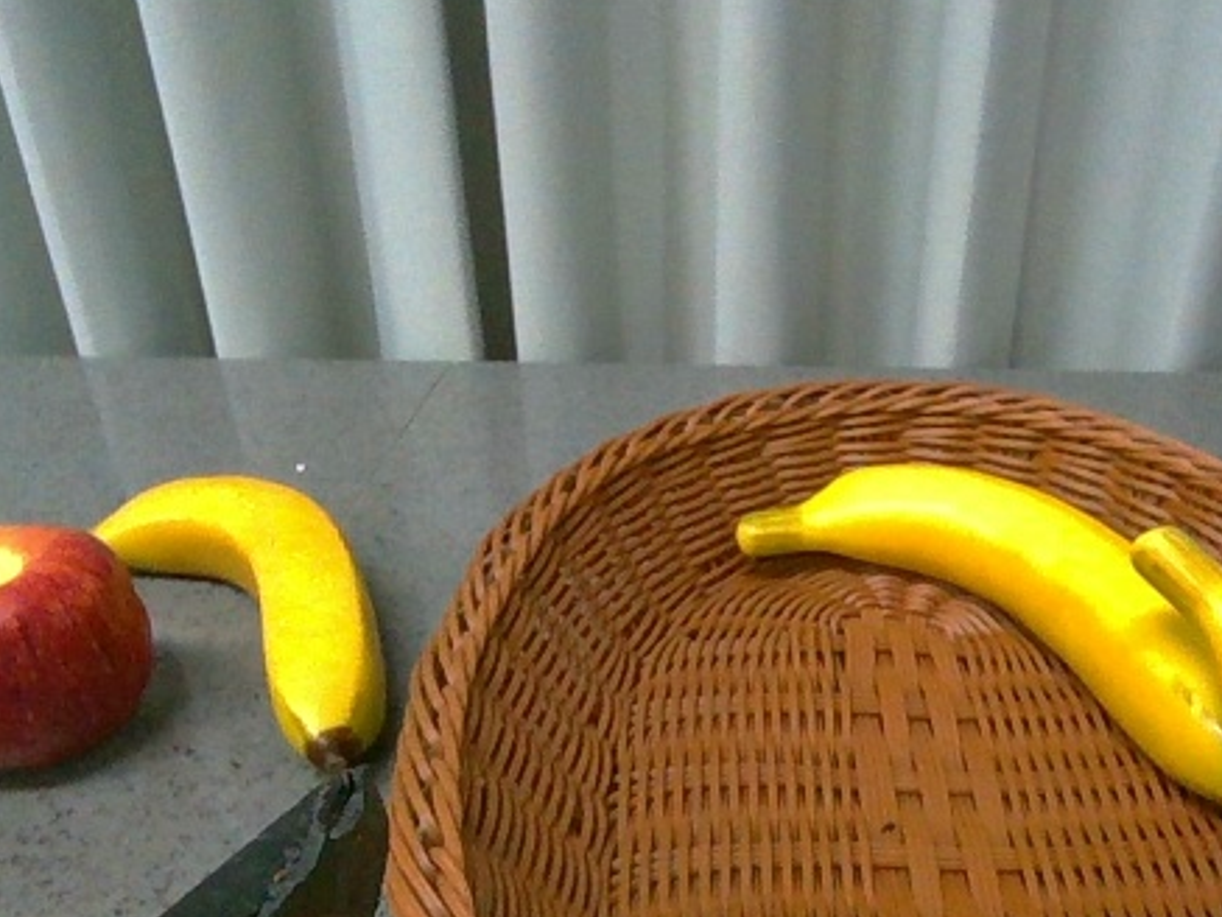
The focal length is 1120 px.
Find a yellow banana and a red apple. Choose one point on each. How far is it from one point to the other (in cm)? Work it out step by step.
Yellow banana: pixel (258, 535), depth ≈ 38.6 cm
Red apple: pixel (12, 633), depth ≈ 30.2 cm
Difference across the image ≈ 4.3 cm
Depth difference = 38.6 - 30.2 = 8.4 cm
Distance = √(difference across the image² + depth difference²) = √(4.3² + 8.4²) = 9.4 cm
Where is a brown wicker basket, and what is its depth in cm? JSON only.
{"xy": [795, 890], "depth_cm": 27.5}
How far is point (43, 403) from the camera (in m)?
0.571
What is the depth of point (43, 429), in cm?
54.5
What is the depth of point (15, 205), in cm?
61.8
